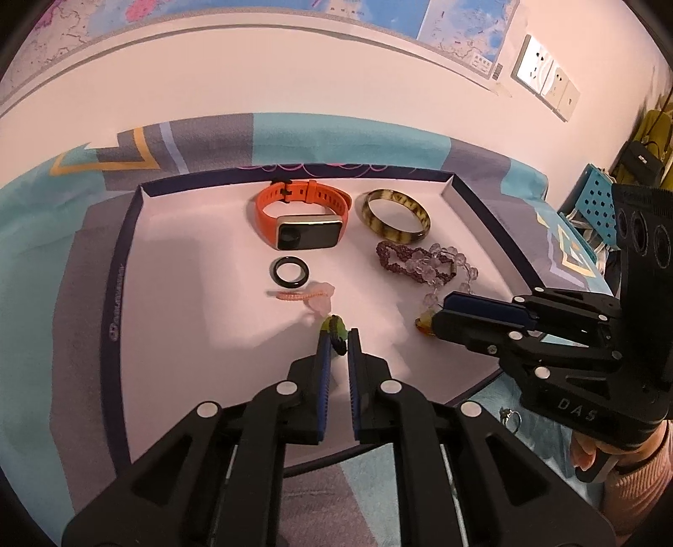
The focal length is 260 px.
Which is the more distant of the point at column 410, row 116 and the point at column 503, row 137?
The point at column 503, row 137.
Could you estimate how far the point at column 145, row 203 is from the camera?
14.6 cm.
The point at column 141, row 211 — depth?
14.1 cm.
